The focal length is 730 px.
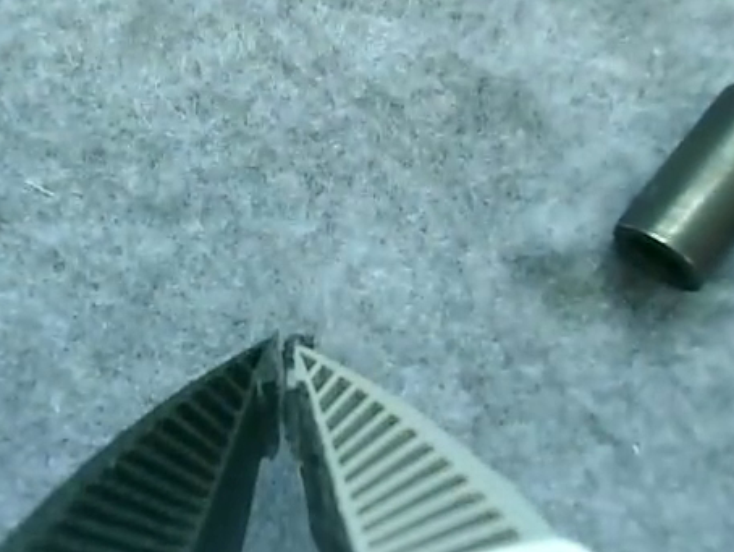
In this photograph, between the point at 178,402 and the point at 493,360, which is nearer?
the point at 178,402

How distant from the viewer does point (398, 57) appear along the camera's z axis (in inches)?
5.55

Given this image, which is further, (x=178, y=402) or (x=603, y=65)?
(x=603, y=65)

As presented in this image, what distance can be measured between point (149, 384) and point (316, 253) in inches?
1.59

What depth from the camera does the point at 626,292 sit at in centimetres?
13.9

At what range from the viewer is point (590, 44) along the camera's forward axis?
0.141 meters

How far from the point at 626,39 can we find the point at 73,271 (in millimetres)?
115

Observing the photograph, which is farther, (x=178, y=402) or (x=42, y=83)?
(x=42, y=83)

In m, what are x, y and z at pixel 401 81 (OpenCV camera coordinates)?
(0.007, -0.038, 0.141)

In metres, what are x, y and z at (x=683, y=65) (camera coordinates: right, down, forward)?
(0.060, -0.040, 0.141)

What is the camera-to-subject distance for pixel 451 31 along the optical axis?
14.1 cm

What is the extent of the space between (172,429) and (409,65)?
0.082 metres

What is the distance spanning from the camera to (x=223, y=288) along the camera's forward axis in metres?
0.139

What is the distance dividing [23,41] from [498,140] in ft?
0.316

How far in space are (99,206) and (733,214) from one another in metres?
0.114

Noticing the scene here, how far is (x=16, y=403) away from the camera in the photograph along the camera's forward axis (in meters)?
0.137

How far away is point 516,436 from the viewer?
138 millimetres

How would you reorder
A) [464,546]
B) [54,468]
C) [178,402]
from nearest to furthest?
[464,546] → [178,402] → [54,468]

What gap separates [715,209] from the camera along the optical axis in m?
0.125

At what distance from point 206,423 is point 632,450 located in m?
0.079

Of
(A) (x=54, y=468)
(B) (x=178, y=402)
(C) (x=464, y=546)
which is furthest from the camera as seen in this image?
(A) (x=54, y=468)

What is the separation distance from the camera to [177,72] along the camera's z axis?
0.461 feet

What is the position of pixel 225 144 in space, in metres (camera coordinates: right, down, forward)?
(-0.028, -0.026, 0.140)
